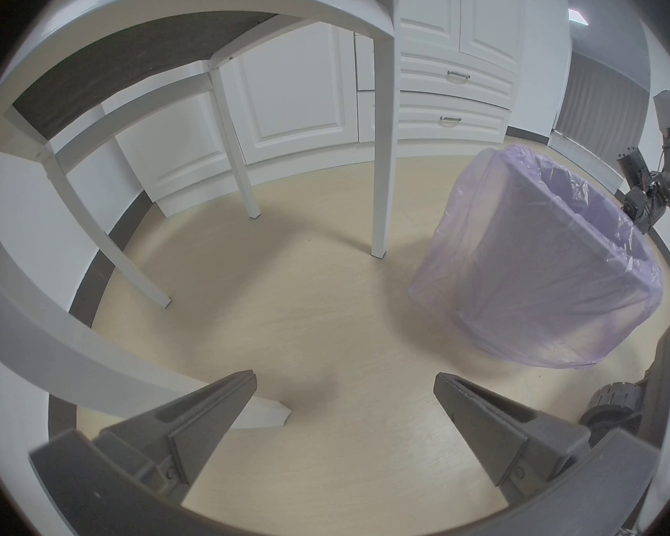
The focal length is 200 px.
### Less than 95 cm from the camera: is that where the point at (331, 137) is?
yes

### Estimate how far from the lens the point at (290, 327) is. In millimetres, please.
Depth: 314 mm.

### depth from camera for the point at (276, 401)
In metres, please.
Approximately 0.22 m.

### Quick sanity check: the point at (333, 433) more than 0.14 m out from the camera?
yes

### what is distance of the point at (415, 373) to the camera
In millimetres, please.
About 246 mm from the camera.

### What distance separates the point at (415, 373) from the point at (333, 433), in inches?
Approximately 5 in.

